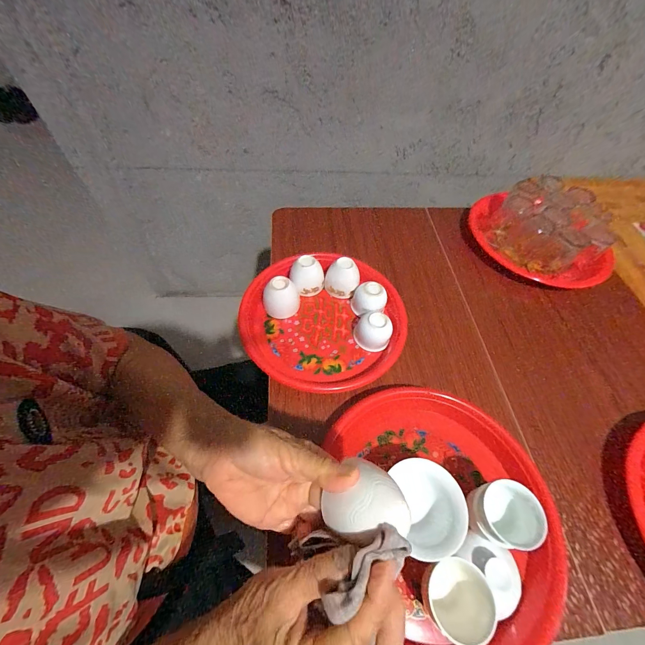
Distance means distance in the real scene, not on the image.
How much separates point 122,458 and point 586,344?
66.0 centimetres

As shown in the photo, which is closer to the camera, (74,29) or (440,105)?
(74,29)

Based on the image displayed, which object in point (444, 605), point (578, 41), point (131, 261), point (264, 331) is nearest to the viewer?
point (444, 605)

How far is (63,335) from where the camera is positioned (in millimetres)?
258

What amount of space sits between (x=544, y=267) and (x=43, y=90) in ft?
3.414

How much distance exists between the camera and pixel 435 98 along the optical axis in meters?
0.653

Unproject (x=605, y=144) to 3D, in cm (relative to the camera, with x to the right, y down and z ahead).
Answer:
(71.1, -44.8, 75.5)

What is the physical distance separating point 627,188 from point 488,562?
1033 mm

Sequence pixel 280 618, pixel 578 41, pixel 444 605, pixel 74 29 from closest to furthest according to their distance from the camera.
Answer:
1. pixel 280 618
2. pixel 444 605
3. pixel 74 29
4. pixel 578 41

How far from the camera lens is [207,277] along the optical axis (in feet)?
3.551

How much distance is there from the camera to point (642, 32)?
57.7cm

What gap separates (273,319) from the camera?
0.462 m

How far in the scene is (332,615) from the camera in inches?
6.65

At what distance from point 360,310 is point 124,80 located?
0.645 m

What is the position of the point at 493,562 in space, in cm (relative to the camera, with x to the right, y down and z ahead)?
(16.4, 23.1, 28.9)

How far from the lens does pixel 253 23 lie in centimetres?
53.7

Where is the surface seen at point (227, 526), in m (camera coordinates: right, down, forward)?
(-0.128, 0.277, 0.407)

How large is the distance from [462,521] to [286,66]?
790mm

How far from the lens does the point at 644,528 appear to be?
1.089 ft

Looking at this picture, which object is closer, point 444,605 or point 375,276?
point 444,605

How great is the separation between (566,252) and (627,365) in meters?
0.202

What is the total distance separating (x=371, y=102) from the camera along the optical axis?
651 millimetres

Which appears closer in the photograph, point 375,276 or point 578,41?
point 375,276
